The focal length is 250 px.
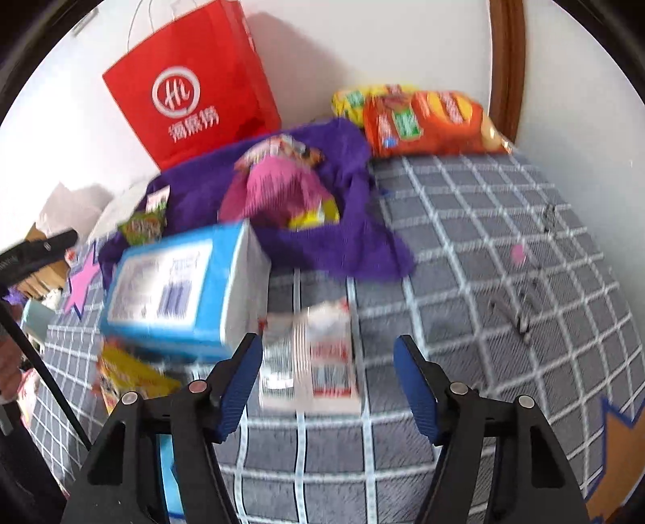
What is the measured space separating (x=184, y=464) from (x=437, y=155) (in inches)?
13.39

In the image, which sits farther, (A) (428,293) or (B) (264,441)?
(A) (428,293)

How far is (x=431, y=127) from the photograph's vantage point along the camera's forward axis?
0.790ft

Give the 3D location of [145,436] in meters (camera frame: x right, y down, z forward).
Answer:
(-0.057, 0.051, 0.049)

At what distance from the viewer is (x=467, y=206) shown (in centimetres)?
21.1

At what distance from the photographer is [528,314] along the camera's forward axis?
0.14 m

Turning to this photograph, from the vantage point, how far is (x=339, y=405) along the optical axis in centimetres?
14.2

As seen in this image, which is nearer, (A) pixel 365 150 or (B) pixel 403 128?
(A) pixel 365 150

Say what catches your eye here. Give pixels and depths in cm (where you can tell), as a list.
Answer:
- yellow packet (124, 375)
- white-and-red packet (315, 355): 16.1 cm
- cloth (322, 241): 18.3 cm

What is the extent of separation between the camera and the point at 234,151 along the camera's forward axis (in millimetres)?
312

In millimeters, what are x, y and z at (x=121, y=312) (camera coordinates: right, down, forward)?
(-167, 31, 148)

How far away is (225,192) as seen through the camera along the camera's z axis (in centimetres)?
29.6

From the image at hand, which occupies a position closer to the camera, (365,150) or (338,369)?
(338,369)

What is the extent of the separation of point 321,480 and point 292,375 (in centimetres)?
7.5

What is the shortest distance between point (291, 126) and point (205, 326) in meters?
0.42

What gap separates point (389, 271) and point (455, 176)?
156 millimetres

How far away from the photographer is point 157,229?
10.10 inches

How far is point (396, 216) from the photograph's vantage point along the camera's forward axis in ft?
0.71
